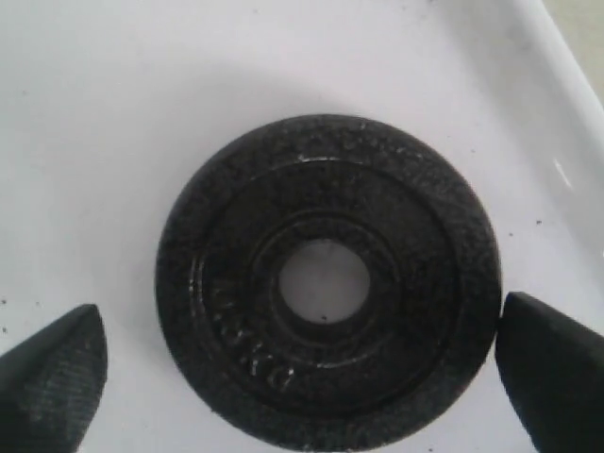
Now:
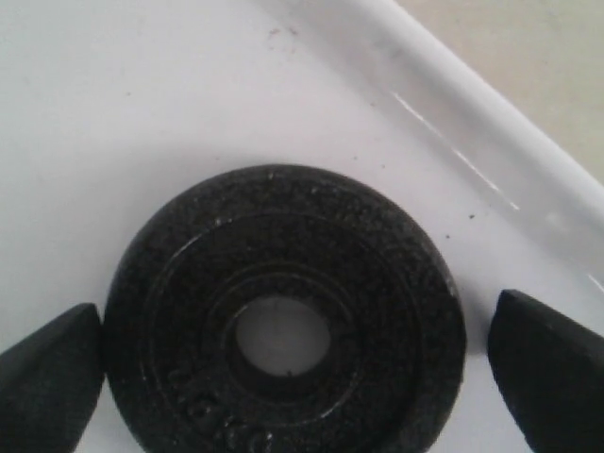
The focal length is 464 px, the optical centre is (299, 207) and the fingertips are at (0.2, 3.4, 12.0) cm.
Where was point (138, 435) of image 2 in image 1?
[171, 342]
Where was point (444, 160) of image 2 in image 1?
[532, 164]
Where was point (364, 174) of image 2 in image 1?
[451, 152]
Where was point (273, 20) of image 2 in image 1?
out of view
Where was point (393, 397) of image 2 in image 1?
[416, 362]
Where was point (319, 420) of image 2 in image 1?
[342, 366]
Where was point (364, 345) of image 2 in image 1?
[403, 308]
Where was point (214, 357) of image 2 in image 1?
[261, 285]
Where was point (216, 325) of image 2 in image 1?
[271, 255]
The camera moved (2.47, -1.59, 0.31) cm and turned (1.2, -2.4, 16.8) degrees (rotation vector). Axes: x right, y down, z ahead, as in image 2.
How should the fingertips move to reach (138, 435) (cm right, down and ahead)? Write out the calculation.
In image 1: (171, 342)
Lens distortion: small
With the camera's turn undone = (171, 342) rotated by (-1.2, 2.4, -16.8) degrees = (236, 380)
Parallax in x = 236 - 138 = 98 px
Pixels from centre = 236 - 299 = -63 px
Depth = (focal length × move right - pixels from centre × move ahead) / parallax = (464 × 2.47 - (-63) × 0.31) / 98 = (1146.08 - (-19.53)) / 98 = 1165.61 / 98 = 11.9 cm
Right of the camera = (x - centre x) × depth / focal length = (138 - 299) × 11.9 / 464 = -4.1 cm
Down from the camera = (y - centre y) × depth / focal length = (435 - 207) × 11.9 / 464 = 5.8 cm
Offset = (right, down, depth) - fingertips = (-4.1, 5.8, 11.9) - (0.2, 3.4, 12.0) = (-4.3, 2.4, -0.1) cm
Between the fingers? no
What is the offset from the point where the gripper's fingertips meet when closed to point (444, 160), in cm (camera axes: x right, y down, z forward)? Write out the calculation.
In image 1: (532, 164)
Lens distortion: small
With the camera's turn undone = (532, 164) rotated by (-1.2, 2.4, -16.8) degrees = (534, 103)
Parallax in x = 534 - 444 = 90 px
Pixels from centre = 534 - 299 = 235 px
Depth = (focal length × move right - pixels from centre × move ahead) / parallax = (464 × 2.47 - 235 × 0.31) / 90 = (1146.08 - 72.85) / 90 = 1073.23 / 90 = 11.9 cm
Right of the camera = (x - centre x) × depth / focal length = (444 - 299) × 11.9 / 464 = 3.7 cm
Down from the camera = (y - centre y) × depth / focal length = (160 - 207) × 11.9 / 464 = -1.2 cm
Offset = (right, down, depth) - fingertips = (3.7, -1.2, 11.9) - (0.2, 3.4, 12.0) = (3.5, -4.6, -0.1) cm
Between the fingers? no
